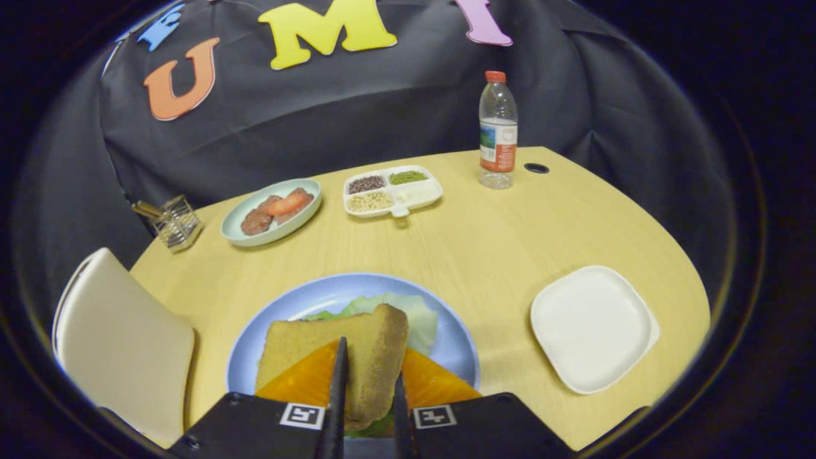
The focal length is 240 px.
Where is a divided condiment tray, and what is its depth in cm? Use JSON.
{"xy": [381, 196], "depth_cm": 37.6}
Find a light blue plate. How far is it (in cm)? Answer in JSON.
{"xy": [325, 293], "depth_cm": 22.4}
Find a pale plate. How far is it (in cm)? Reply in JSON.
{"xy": [282, 189], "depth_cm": 47.6}
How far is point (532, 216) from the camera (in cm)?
29.0
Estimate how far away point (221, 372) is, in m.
0.169
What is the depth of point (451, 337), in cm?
16.0
